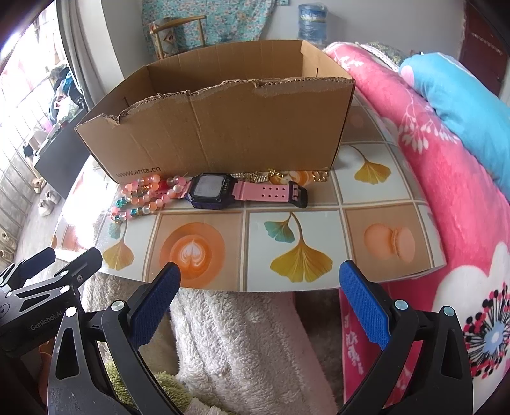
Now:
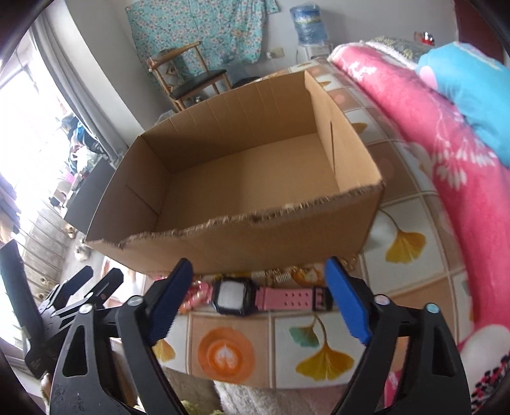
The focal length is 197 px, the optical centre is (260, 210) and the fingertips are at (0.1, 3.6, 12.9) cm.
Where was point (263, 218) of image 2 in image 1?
[266, 84]
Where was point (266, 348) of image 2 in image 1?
[238, 241]
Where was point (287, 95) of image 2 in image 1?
[284, 54]
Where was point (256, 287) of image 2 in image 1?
[235, 180]
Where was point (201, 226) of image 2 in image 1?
[214, 87]
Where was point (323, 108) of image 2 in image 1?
[312, 61]
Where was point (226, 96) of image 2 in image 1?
[233, 46]
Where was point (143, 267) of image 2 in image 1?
[123, 165]
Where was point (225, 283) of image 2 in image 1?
[205, 176]
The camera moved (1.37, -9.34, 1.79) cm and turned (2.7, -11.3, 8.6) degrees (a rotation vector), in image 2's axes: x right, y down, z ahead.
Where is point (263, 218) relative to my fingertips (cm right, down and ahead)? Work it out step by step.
In image 1: (266, 84)
Lens distortion: too large to triangulate
Depth by eye ≈ 10.8 cm
Right of the camera = (x − centre x) × depth / focal length = (263 − 260) × 10.8 / 197 = 0.2 cm
Down from the camera = (y − centre y) × depth / focal length = (218 − 210) × 10.8 / 197 = 0.4 cm
From the fingertips = (right, down, depth) − fingertips = (0.2, 0.4, 10.8) − (0.1, 3.6, 12.9) = (0.1, -3.2, -2.1) cm
If I closed now, would that point be between the fingertips? no
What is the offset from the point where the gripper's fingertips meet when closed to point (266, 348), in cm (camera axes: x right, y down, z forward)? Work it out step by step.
In image 1: (238, 241)
Lens distortion: too large to triangulate
Depth by eye ≈ 15.2 cm
Right of the camera ≈ 0.6 cm
Down from the camera ≈ 12.9 cm
From the fingertips = (right, down, depth) − fingertips = (0.6, 12.9, 15.2) − (0.1, 3.6, 12.9) = (0.5, 9.3, 2.3) cm
If I closed now, would that point be between the fingertips? no
